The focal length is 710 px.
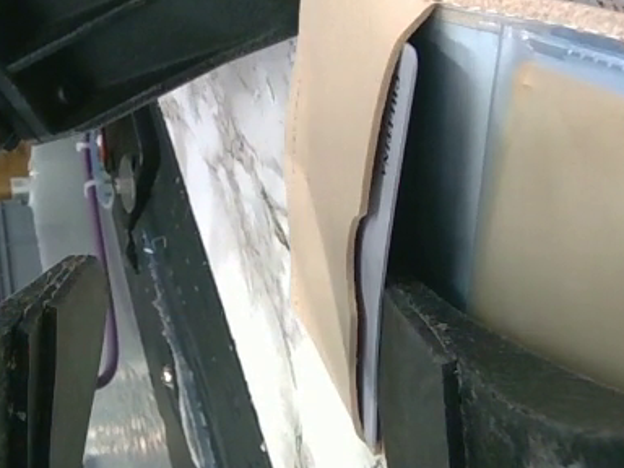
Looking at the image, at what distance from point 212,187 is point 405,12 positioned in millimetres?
171

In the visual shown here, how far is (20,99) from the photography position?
16.9 centimetres

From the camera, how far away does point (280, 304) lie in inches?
8.85

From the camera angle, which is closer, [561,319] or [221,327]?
[561,319]

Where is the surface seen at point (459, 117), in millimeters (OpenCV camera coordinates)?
(22, -18, 110)

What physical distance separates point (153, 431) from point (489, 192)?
325 millimetres

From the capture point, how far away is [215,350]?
29.4cm

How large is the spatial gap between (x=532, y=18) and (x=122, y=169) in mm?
302

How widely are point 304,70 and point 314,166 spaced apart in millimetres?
22

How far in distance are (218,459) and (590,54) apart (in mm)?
253

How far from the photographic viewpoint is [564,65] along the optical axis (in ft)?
0.301

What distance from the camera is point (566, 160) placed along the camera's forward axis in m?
0.095

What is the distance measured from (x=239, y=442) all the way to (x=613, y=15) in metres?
0.228

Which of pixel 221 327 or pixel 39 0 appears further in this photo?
pixel 221 327

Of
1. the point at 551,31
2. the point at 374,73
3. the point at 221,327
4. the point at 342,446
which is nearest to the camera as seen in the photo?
the point at 551,31

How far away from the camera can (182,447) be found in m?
0.338

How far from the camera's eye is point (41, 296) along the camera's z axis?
11.3cm

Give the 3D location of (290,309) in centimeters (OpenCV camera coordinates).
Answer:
(-0.7, 2.3, 21.8)

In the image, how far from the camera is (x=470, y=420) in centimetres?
7.8

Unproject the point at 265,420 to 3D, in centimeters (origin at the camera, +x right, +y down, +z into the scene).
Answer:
(-1.7, 6.4, 24.8)

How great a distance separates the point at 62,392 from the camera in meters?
0.114

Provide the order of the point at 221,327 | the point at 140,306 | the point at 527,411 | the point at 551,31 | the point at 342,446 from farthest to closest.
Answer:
the point at 140,306, the point at 221,327, the point at 342,446, the point at 551,31, the point at 527,411

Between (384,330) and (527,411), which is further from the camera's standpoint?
(384,330)
